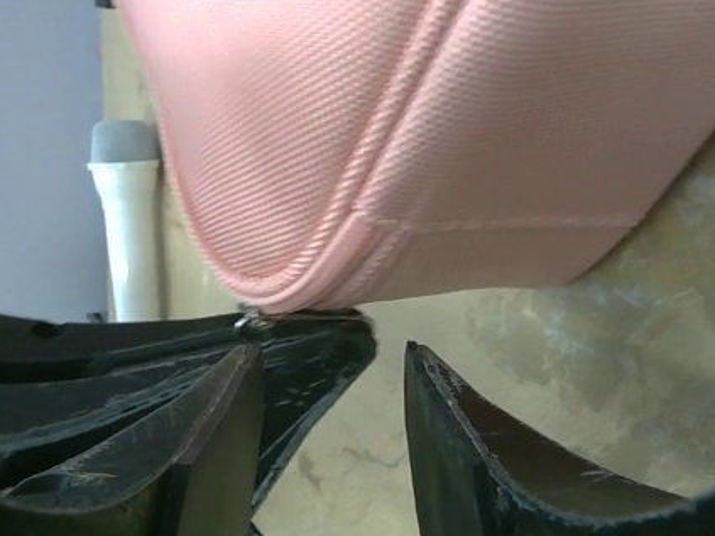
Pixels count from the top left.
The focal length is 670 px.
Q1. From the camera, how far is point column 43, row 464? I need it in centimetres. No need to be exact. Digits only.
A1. 14

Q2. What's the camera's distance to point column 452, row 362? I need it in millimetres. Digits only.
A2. 240

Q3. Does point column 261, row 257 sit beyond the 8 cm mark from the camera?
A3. Yes

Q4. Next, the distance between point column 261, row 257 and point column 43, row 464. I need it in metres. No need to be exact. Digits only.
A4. 0.07

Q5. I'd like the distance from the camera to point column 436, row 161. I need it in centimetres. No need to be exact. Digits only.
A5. 12

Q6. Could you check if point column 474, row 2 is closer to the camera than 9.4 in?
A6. Yes

